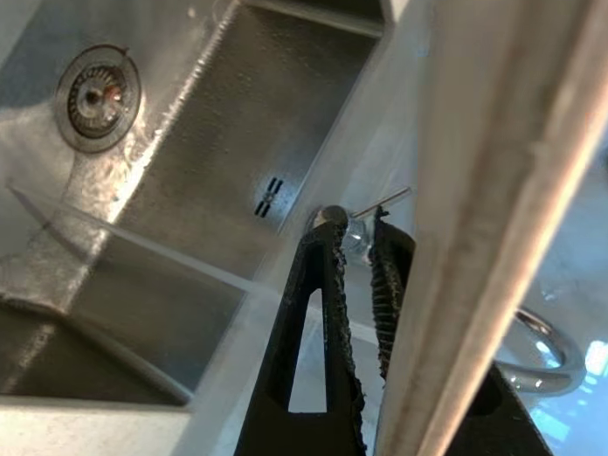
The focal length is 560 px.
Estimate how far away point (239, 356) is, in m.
0.621
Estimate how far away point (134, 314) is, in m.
0.621
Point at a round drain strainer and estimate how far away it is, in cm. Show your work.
Pixel: (98, 96)
Endpoints: (74, 146), (122, 50)
Span in the image = sqrt((122 - 74)^2 + (146 - 50)^2) = 107 px
True span: about 11.1 cm
Distance from the camera = focal length * true span / span in the image = 560 * 11.1 / 107 = 58.1 cm
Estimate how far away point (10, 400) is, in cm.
35.0
